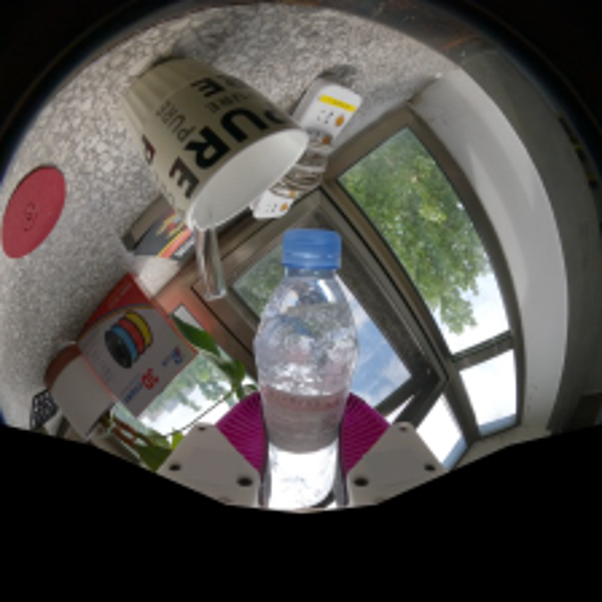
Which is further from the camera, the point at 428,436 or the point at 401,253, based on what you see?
the point at 428,436

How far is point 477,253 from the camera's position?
72.3 cm

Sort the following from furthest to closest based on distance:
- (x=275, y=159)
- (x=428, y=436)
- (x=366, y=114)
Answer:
1. (x=428, y=436)
2. (x=366, y=114)
3. (x=275, y=159)

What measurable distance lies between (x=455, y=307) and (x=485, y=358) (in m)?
0.373

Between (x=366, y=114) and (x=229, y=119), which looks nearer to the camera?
(x=229, y=119)

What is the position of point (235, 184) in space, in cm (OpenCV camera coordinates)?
(-4.4, -7.7, 13.9)

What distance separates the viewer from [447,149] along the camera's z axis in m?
0.560

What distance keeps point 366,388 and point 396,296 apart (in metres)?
0.388

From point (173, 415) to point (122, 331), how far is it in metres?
0.493

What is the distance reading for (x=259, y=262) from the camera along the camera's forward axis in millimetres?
764

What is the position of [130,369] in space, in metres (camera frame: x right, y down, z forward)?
(-0.322, 0.131, 0.340)

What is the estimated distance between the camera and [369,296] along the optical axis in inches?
34.82

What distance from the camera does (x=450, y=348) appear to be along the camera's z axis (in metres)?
1.024

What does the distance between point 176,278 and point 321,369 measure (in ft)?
2.164

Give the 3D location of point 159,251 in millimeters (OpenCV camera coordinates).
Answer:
(-248, -86, 353)

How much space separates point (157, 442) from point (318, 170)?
0.629 metres

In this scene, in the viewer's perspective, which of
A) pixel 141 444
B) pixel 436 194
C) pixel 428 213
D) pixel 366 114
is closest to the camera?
pixel 141 444

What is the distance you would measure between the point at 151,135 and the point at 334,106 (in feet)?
0.923

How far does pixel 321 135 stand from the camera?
0.298 meters

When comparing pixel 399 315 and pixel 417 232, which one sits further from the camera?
pixel 399 315

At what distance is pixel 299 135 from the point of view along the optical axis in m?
0.112

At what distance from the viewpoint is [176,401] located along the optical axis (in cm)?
67.4

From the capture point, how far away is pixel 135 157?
151mm
